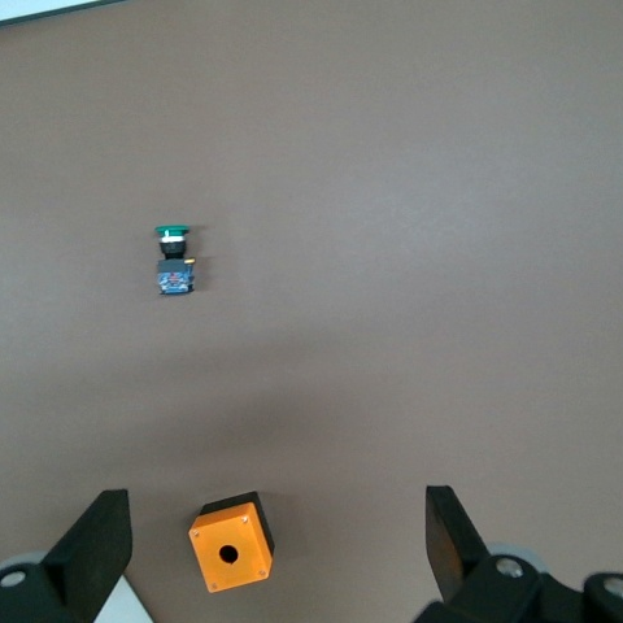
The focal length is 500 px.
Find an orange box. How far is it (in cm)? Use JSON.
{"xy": [232, 540], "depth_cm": 56.2}
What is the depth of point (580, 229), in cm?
57.3
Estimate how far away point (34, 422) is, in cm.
62.9
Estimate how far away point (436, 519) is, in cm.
13.5
